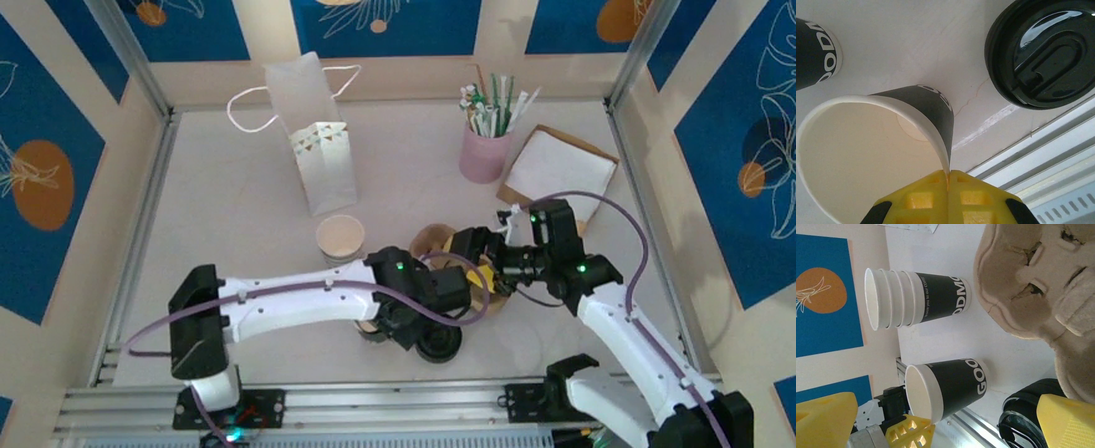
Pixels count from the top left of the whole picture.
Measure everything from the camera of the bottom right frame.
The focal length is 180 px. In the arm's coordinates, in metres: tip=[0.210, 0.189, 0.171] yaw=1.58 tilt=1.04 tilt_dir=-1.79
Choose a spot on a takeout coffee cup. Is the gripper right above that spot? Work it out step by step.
Takeout coffee cup: pixel (945, 390)
Where the gripper would land: (1091, 348)
Error right in the image ≈ -0.100 m
Error up in the image ≈ -0.065 m
Image right, in the arm's axes = (cos(yaw), sin(yaw)) = (cos(1.58), sin(1.58)) = (-0.009, 1.000)
Image up, in the arm's axes = (-sin(yaw), cos(yaw)) = (-1.000, -0.009)
Move = error right × image right + error up × image up = -0.100 × (-0.009, 1.000) + (-0.065) × (-1.000, -0.009) = (0.066, -0.099) m
Goal = tip + move = (0.210, 0.189) + (0.066, -0.099) = (0.276, 0.090) m
Length of the move = √(0.066² + (-0.099)²) = 0.119 m
Lined up (within 0.02 m)? 0.119 ≥ 0.02, so no
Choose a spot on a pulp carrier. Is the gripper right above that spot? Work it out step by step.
Pulp carrier: pixel (1029, 280)
Where the gripper would land: (1091, 348)
Error right in the image ≈ -0.046 m
Error up in the image ≈ 0.062 m
Image right, in the arm's axes = (cos(yaw), sin(yaw)) = (cos(1.58), sin(1.58)) = (-0.009, 1.000)
Image up, in the arm's axes = (-sin(yaw), cos(yaw)) = (-1.000, -0.009)
Move = error right × image right + error up × image up = -0.046 × (-0.009, 1.000) + 0.062 × (-1.000, -0.009) = (-0.062, -0.047) m
Goal = tip + move = (0.210, 0.189) + (-0.062, -0.047) = (0.148, 0.142) m
Length of the move = √((-0.062)² + (-0.047)²) = 0.078 m
Lined up (within 0.02 m)? 0.078 ≥ 0.02, so no
